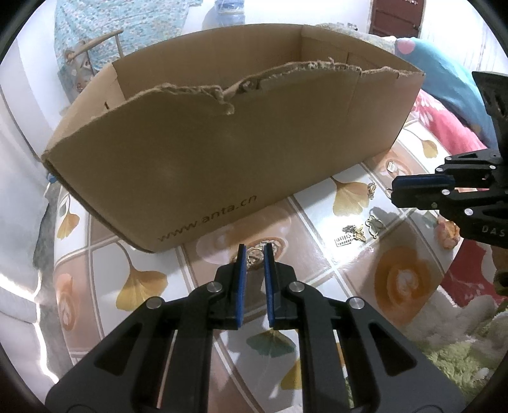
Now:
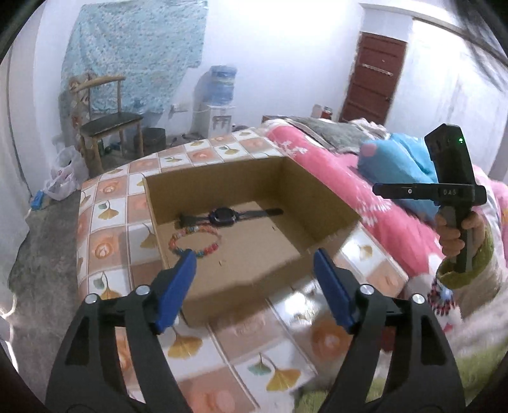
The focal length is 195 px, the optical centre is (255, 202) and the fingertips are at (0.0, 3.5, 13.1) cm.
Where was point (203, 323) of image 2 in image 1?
[173, 246]
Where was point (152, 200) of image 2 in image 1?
[121, 83]
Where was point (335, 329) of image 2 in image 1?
[412, 262]
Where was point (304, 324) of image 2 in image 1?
[361, 250]
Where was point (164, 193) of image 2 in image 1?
[138, 77]
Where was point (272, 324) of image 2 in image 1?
[303, 247]
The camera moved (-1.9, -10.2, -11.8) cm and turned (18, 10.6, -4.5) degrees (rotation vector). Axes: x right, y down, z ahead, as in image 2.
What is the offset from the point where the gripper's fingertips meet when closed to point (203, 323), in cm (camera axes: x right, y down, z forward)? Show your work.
Same point in image 1: (173, 246)
Lens distortion: noticeable, but triangulation still works here
With the camera's turn undone = (173, 246) rotated by (-18, -10.6, 4.5) degrees = (103, 317)
Parallax in x = 103 - 203 = -100 px
Pixels from centre = 103 - 255 = -152 px
Depth = (focal length * move right - pixels from centre * move ahead) / parallax = (195 * (-1.9) - (-152) * (-11.8)) / (-100) = (-370.5 - 1793.6) / (-100) = -2164.1 / (-100) = 21.6 cm
Right of the camera ≈ -6.9 cm
Down from the camera ≈ 16.1 cm
Offset = (right, down, depth) - fingertips = (-6.9, 16.1, 21.6) - (0.0, 3.5, 13.1) = (-6.9, 12.6, 8.5) cm
Between the fingers? no
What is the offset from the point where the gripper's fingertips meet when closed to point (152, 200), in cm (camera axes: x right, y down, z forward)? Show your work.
Same point in image 1: (121, 83)
Lens distortion: too large to triangulate
Depth by eye ≈ 31.0 cm
Right of the camera ≈ -18.1 cm
Down from the camera ≈ -0.3 cm
Offset = (right, down, depth) - fingertips = (-18.1, -0.3, 31.0) - (0.0, 3.5, 13.1) = (-18.1, -3.8, 17.9) cm
Between the fingers? no
